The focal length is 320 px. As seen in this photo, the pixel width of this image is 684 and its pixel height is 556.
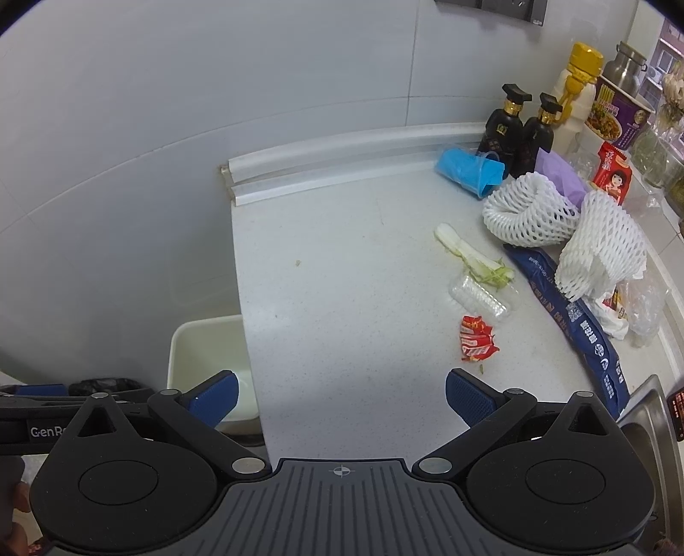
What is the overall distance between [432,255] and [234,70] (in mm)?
315

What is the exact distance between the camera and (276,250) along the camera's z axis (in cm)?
37.1

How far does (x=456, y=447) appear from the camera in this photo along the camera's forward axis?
0.204 feet

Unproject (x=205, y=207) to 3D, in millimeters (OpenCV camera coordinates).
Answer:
(-204, -127, 424)

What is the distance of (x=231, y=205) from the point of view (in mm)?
414

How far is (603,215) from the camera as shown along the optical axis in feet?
0.787

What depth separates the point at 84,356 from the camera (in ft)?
2.104

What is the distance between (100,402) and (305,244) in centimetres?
32.1

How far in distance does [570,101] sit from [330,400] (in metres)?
0.503

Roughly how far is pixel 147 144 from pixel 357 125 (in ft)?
0.901

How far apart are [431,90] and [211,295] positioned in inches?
20.97

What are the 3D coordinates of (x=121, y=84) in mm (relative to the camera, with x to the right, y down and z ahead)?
(-250, -234, 231)

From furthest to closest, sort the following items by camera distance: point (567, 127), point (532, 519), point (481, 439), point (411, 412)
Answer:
point (567, 127) → point (411, 412) → point (481, 439) → point (532, 519)

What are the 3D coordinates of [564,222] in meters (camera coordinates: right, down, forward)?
(0.242, -0.080, 0.286)

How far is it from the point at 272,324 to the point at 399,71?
34.1 centimetres

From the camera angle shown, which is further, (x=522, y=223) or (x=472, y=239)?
(x=472, y=239)

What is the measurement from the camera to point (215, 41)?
23.6 centimetres

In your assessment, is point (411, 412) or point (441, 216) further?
point (441, 216)

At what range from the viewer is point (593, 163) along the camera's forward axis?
1.023 ft

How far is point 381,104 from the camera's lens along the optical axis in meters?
0.365

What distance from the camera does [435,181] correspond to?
43.2 cm

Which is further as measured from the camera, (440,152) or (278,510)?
(440,152)

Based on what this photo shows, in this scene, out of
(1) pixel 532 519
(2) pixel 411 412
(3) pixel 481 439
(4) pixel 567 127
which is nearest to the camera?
(1) pixel 532 519
